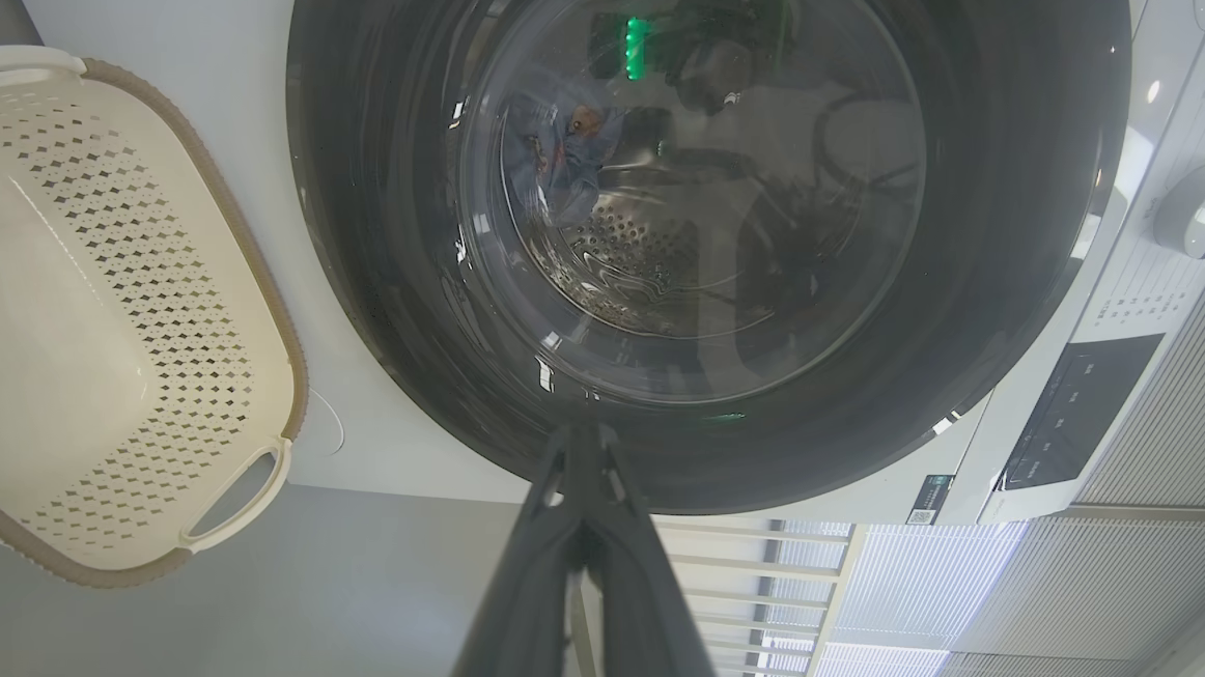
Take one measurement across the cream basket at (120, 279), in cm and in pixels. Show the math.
Actual size ≈ 30.4 cm
Edges: (120, 69), (120, 585)
Size in pixels = 585 - 69 = 516 px
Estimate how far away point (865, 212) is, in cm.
31.2
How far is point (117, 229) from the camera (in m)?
0.368
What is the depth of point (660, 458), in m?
0.387
